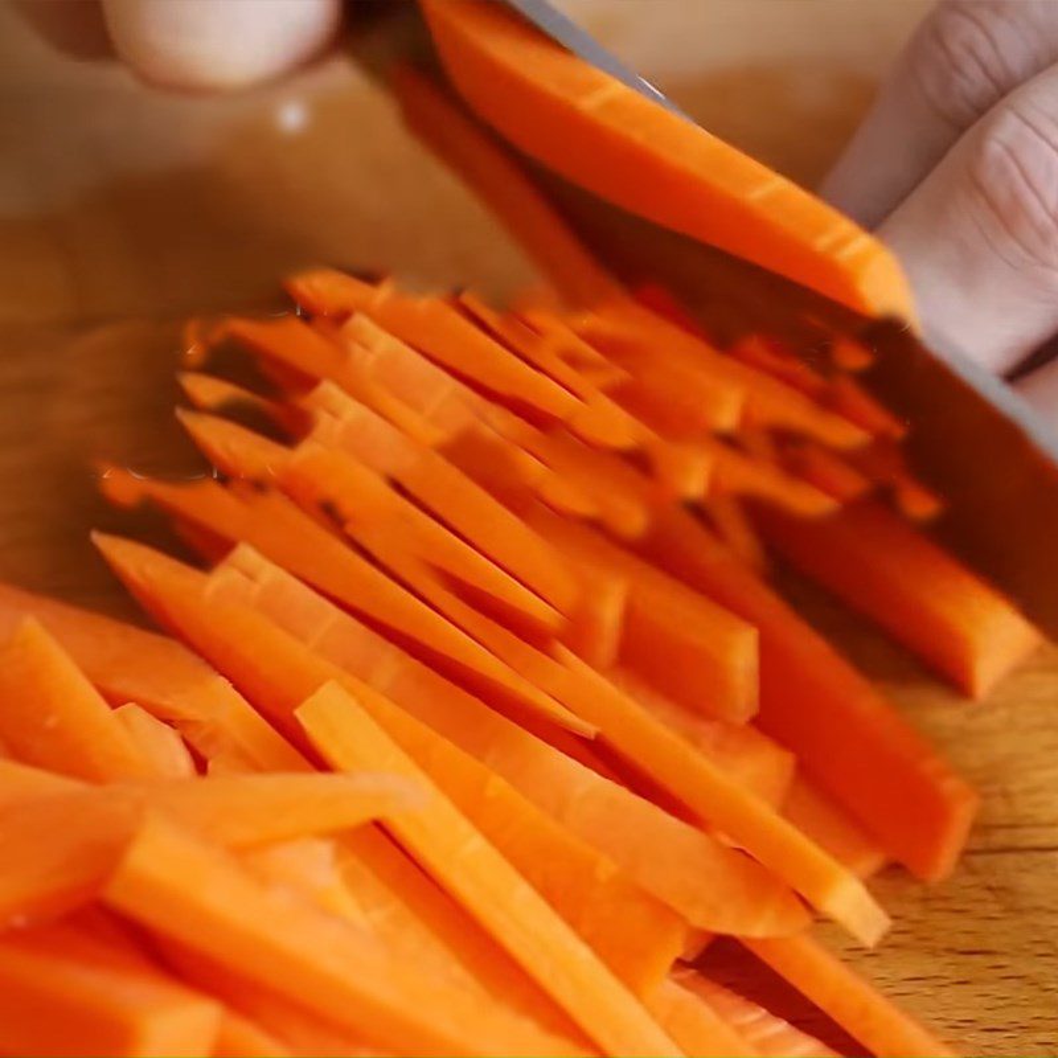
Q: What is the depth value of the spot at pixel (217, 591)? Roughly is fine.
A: About 19 centimeters.
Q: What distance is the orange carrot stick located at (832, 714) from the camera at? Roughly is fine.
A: About 19 centimeters.
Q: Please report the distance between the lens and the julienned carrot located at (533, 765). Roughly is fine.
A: About 18 centimeters.
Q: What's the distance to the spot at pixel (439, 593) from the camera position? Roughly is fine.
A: About 19 centimeters.
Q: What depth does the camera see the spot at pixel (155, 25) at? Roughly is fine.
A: About 20 centimeters.
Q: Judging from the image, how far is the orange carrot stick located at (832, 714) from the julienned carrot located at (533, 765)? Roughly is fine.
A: About 3 centimeters.
